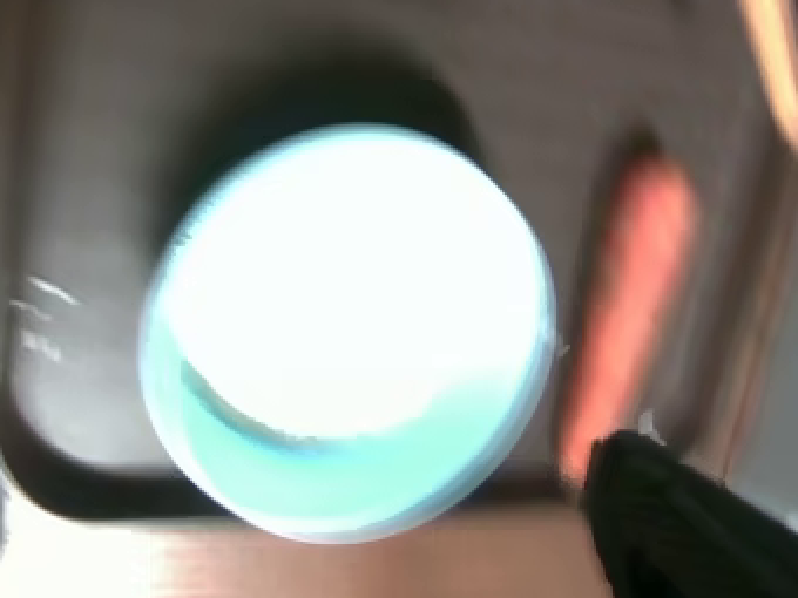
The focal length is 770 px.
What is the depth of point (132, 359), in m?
0.246
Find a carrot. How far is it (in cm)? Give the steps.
Location: (653, 212)
Opposite edges: (589, 312), (661, 333)
Size in pixels = sqrt((661 - 589)^2 + (333 - 312)^2) = 75 px
Actual size ≈ 2.9 cm
Depth = focal length * actual size / size in pixels = 770 * 2.9 / 75 = 29.8 cm
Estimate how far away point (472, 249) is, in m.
0.246
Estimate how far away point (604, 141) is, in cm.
28.7
